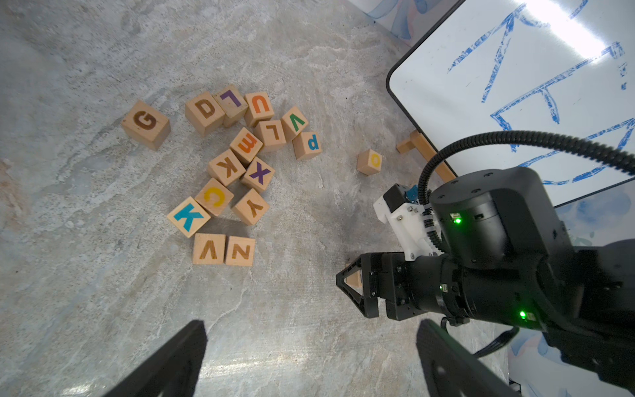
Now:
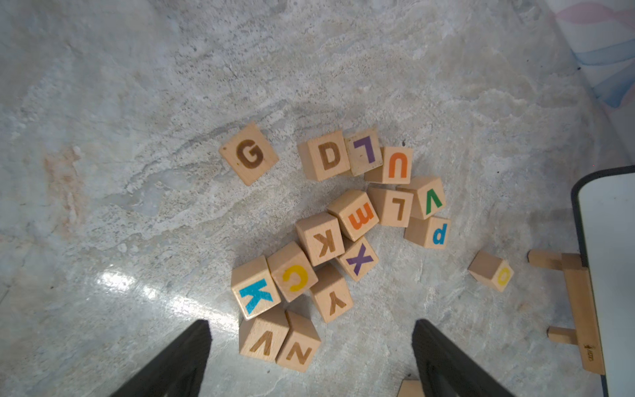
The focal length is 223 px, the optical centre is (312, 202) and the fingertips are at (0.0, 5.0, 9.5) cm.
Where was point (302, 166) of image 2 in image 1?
[195, 128]
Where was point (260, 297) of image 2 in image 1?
[192, 217]
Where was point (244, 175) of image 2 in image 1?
[147, 135]
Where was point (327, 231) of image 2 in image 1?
[226, 158]
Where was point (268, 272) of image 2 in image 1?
[191, 197]
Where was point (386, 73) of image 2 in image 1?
[233, 54]
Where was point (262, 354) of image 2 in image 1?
[210, 259]
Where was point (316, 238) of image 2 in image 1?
[219, 165]
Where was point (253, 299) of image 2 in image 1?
[187, 220]
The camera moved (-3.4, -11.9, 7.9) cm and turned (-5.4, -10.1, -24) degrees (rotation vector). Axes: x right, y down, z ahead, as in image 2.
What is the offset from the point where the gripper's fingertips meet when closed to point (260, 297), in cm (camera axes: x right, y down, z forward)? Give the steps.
Match in image 1: (192, 217)
Lens distortion: small
Corrected for the turn = (192, 217) rotated by (5.4, 10.1, 24) degrees = (245, 157)
Parallax in y = 157 − 297 = -140 px
Pixels from centre = 157 − 202 = -45 px
Depth = (focal length × move down − pixels from centre × move ahead) ÷ parallax = (223 × (-11.9) − (-45) × 7.9) ÷ (-140) = (-2653.7 − (-355.5)) ÷ (-140) = -2298.2 ÷ (-140) = 16.4 cm
Right of the camera ≈ -3.9 cm
Down from the camera ≈ 6.5 cm
Offset = (right, down, depth) − fingertips = (-3.9, 6.5, 16.4) − (0.0, 5.0, 9.5) = (-3.9, 1.5, 6.9) cm
Between the fingers? no
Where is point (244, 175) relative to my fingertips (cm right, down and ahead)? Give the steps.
Match in image 1: (147, 135)
Lens distortion: small
Corrected for the turn = (147, 135) rotated by (5.4, 10.1, 24) degrees = (237, 68)
Parallax in y = 68 − 175 = -107 px
Pixels from centre = 68 − 202 = -134 px
Depth = (focal length × move down − pixels from centre × move ahead) ÷ parallax = (223 × (-11.9) − (-134) × 7.9) ÷ (-107) = (-2653.7 − (-1058.6)) ÷ (-107) = -1595.1 ÷ (-107) = 14.9 cm
Right of the camera = (x − centre x) × depth ÷ focal length = (244 − 312) × 14.9 ÷ 223 = -4.5 cm
Down from the camera = (y − centre y) × depth ÷ focal length = (175 − 202) × 14.9 ÷ 223 = -1.8 cm
Offset = (right, down, depth) − fingertips = (-4.5, -1.8, 14.9) − (0.0, 5.0, 9.5) = (-4.5, -6.8, 5.4) cm
Between the fingers? no
